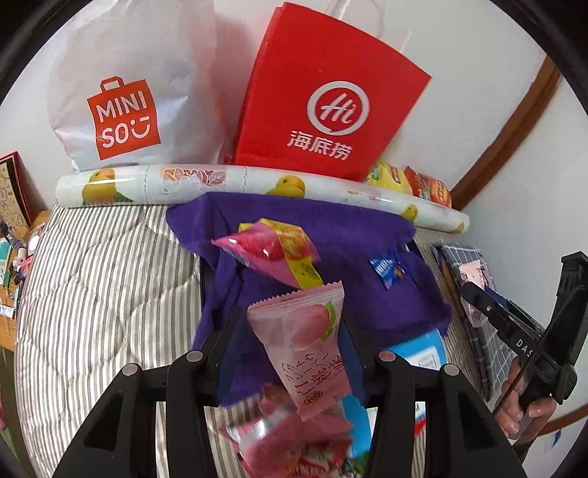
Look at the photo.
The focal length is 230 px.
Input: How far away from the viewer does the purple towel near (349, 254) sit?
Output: Its depth is about 31.1 cm.
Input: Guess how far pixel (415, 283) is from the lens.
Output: The camera is 32.1 cm from pixel (415, 283).
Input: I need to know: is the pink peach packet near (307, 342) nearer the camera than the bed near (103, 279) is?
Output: yes
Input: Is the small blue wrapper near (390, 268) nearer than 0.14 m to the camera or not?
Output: no
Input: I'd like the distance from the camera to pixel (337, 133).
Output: Somewhere near 27.9 cm.
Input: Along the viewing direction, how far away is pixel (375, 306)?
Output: 27.2 cm, roughly.
